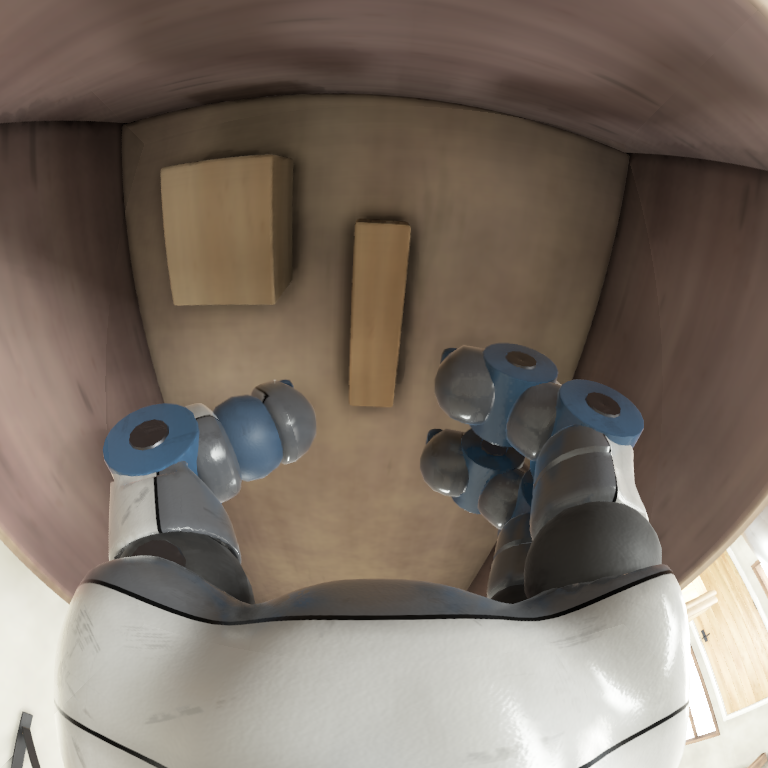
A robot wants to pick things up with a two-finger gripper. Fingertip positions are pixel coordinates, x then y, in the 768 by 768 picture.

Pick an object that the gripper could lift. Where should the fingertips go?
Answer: [[324, 313], [427, 319]]

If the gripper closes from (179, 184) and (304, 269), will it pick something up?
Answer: No

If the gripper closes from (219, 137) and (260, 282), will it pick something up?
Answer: No

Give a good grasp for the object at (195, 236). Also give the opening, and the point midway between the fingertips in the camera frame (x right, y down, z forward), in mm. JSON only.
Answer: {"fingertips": [[162, 238], [331, 222]], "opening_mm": 71, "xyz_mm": [-54, -59, 118]}

